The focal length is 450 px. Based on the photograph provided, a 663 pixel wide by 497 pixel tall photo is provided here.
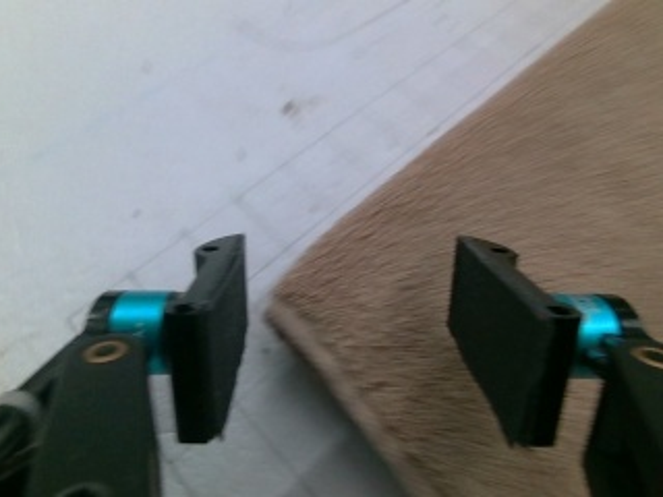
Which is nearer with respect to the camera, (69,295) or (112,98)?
(69,295)

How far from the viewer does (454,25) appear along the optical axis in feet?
0.64

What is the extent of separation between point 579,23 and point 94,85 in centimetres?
20.5

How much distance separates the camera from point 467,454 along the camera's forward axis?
9.5 cm

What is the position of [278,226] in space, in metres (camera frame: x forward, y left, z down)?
(0.138, 0.016, -0.007)

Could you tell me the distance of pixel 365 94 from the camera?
16.9 cm

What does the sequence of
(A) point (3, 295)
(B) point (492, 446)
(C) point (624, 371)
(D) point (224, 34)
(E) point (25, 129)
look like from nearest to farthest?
1. (C) point (624, 371)
2. (B) point (492, 446)
3. (A) point (3, 295)
4. (E) point (25, 129)
5. (D) point (224, 34)

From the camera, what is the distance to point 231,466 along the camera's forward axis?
0.344ft

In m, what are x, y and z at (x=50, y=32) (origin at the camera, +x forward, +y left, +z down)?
(0.171, 0.111, -0.086)

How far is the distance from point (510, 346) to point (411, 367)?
29mm

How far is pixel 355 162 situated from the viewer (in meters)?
0.15

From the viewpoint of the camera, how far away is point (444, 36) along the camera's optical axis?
0.19 metres

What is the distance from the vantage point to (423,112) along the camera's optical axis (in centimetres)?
16.8

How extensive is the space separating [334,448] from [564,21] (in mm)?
203

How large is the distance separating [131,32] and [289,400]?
0.511 ft

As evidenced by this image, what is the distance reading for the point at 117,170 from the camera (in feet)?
0.47

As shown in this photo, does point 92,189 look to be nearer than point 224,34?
Yes

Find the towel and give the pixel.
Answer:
(593, 156)
